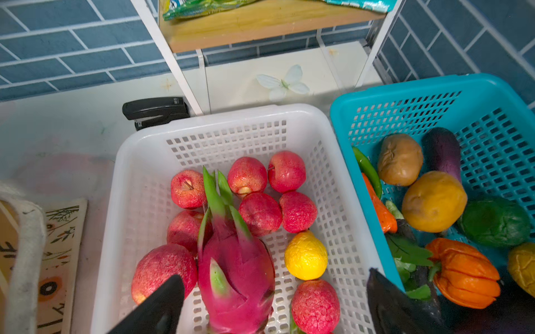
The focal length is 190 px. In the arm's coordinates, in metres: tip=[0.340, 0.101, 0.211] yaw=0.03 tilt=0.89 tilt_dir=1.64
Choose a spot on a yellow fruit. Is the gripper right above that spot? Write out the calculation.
Yellow fruit: at (305, 256)
Going straight down, the gripper lands at: (274, 272)
Error right in the picture ~ 0.036 m
Error up in the picture ~ 0.016 m
Picture right, in the arm's axes = (cos(yaw), sin(yaw)) = (cos(0.03), sin(0.03)) = (1.000, 0.030)
Picture up, in the arm's axes = (-sin(yaw), cos(yaw)) = (-0.030, 1.000)
Move = error right * picture right + error up * picture up = 0.036 * (1.000, 0.030) + 0.016 * (-0.030, 1.000) = (0.036, 0.017) m
Goal = tip + move = (0.340, 0.101) + (0.036, 0.017) = (0.376, 0.118) m
Distance to move = sqrt(0.036**2 + 0.017**2) = 0.040 m
Lined up (within 0.02 m)? 0.040 >= 0.02, so no
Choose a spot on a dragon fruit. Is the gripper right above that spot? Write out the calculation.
Dragon fruit: at (237, 271)
Going straight down, the gripper lands at: (274, 272)
Error right in the picture ~ -0.037 m
Error up in the picture ~ 0.002 m
Picture right, in the arm's axes = (cos(yaw), sin(yaw)) = (cos(0.03), sin(0.03)) = (1.000, 0.030)
Picture up, in the arm's axes = (-sin(yaw), cos(yaw)) = (-0.030, 1.000)
Move = error right * picture right + error up * picture up = -0.037 * (1.000, 0.030) + 0.002 * (-0.030, 1.000) = (-0.037, 0.001) m
Goal = tip + move = (0.340, 0.101) + (-0.037, 0.001) = (0.303, 0.102) m
Distance to move = sqrt((-0.037)**2 + 0.001**2) = 0.037 m
Lined up (within 0.02 m)? 0.037 >= 0.02, so no
